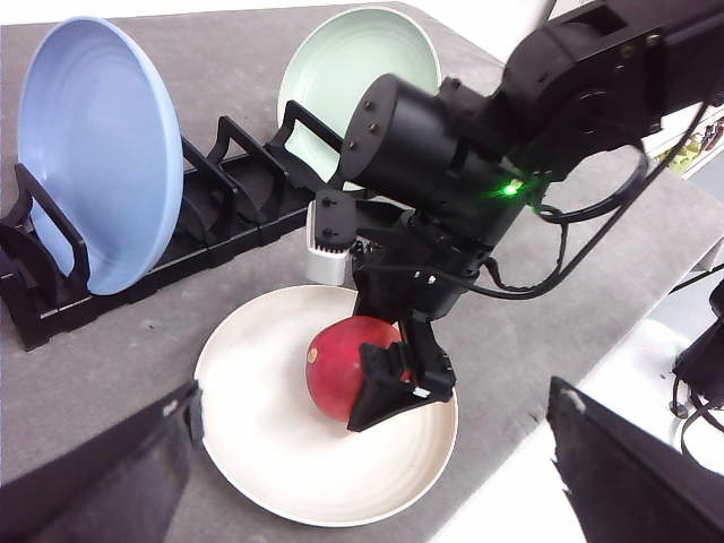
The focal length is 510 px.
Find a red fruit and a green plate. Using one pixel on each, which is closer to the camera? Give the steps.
Red fruit: at (335, 376), depth ≈ 34.6 cm
Green plate: at (363, 44), depth ≈ 59.1 cm
Compare the depths: 34.6 < 59.1
Closer to the camera: red fruit
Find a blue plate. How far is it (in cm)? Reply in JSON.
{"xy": [98, 138], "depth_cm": 42.1}
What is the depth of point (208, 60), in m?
0.739
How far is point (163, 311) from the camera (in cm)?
43.6
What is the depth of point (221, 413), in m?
0.377
